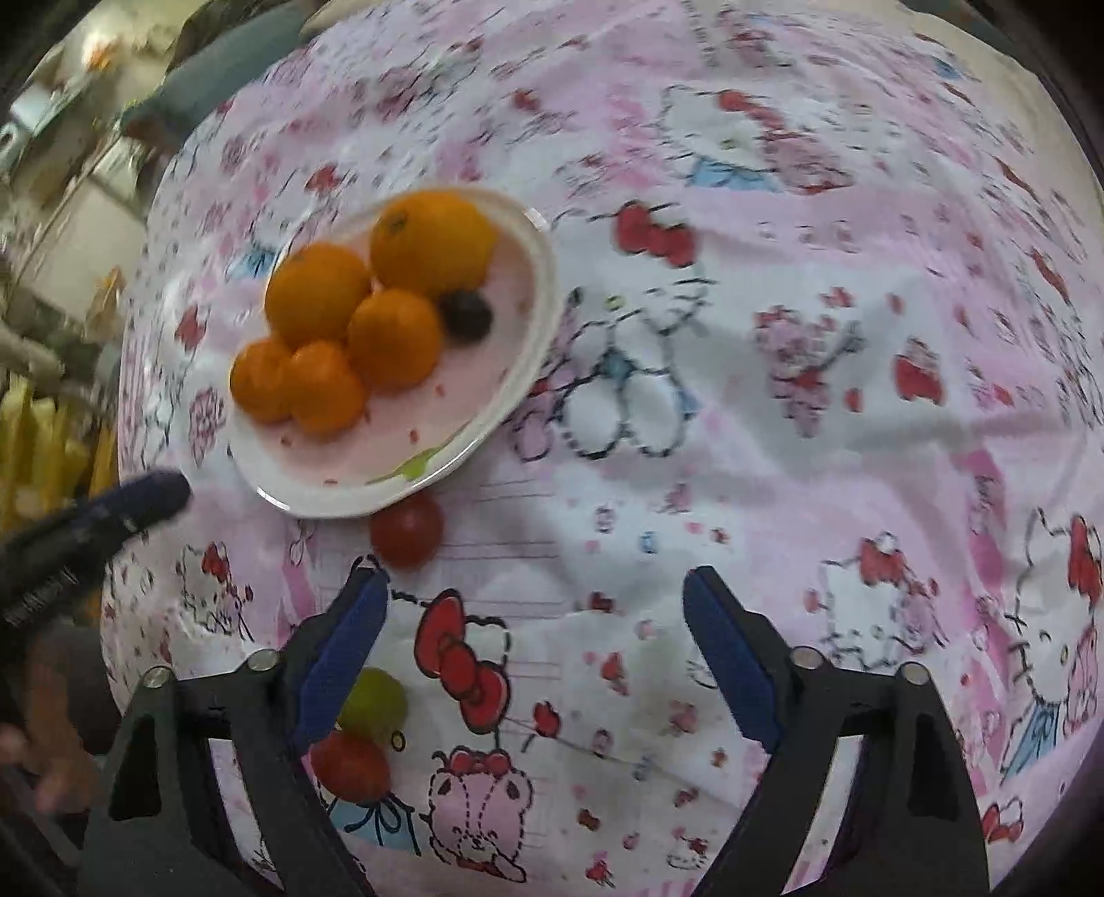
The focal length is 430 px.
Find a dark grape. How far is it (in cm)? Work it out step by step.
Position in the image: (468, 314)
Opposite edges: (444, 325), (491, 307)
Apparent size = √((491 − 444)² + (325 − 307)²) = 50 px
Real size ≈ 2.3 cm
Distance from the camera = focal length × real size / apparent size = 430 × 2.3 / 50 = 19.8 cm
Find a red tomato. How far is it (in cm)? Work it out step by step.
Position in the image: (408, 532)
Opposite edges: (394, 504), (424, 564)
Apparent size = √((424 − 394)² + (564 − 504)²) = 67 px
Real size ≈ 2.6 cm
Distance from the camera = focal length × real size / apparent size = 430 × 2.6 / 67 = 16.7 cm
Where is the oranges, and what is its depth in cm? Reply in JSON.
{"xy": [394, 339], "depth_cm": 17.0}
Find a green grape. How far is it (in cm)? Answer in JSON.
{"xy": [377, 701], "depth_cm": 13.9}
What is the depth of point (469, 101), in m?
0.244
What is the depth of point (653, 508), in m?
0.154
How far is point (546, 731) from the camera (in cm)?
13.1
